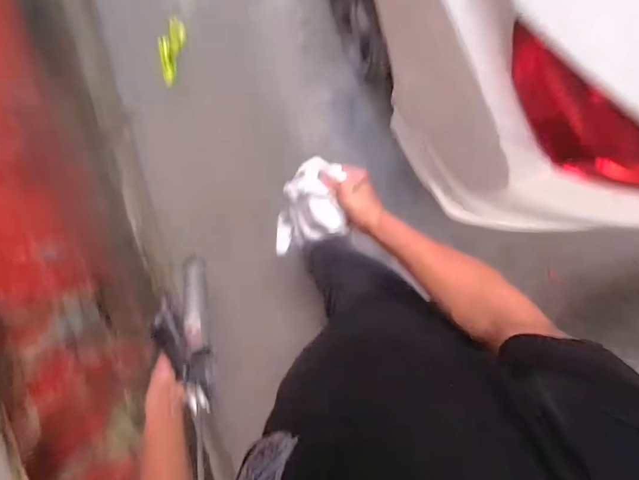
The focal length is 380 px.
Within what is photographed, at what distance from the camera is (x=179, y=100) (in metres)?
1.49

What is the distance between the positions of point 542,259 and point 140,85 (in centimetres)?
169.0

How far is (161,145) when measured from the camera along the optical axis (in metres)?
1.51

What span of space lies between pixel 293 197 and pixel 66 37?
162.2 cm

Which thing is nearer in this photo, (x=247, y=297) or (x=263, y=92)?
(x=263, y=92)

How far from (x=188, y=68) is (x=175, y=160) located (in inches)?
14.17

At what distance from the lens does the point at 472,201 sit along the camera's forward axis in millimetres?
1023

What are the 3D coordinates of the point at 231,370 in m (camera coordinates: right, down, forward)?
(-0.381, 0.568, 1.651)

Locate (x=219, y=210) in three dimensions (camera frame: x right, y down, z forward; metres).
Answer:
(-0.444, -0.130, 1.696)

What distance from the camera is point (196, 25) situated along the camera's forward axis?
57.36 inches

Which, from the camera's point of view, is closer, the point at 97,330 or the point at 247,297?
the point at 97,330

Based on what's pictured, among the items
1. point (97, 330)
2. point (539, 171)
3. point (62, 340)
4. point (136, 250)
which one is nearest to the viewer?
point (539, 171)

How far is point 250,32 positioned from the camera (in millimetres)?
1485

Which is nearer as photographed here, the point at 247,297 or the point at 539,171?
the point at 539,171

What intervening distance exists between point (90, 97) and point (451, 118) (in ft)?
5.43

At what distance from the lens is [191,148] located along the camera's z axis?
1.57 metres

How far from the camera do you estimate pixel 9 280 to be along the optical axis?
1030 millimetres

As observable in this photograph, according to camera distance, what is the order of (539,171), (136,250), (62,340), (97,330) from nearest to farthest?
(539,171) < (62,340) < (97,330) < (136,250)

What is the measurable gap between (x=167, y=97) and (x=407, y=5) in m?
1.02

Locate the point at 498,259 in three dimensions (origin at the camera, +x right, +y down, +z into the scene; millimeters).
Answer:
(720, 78, 1533)

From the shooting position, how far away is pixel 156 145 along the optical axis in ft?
4.91

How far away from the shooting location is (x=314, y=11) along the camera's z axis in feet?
4.54

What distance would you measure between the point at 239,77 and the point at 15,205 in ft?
2.97
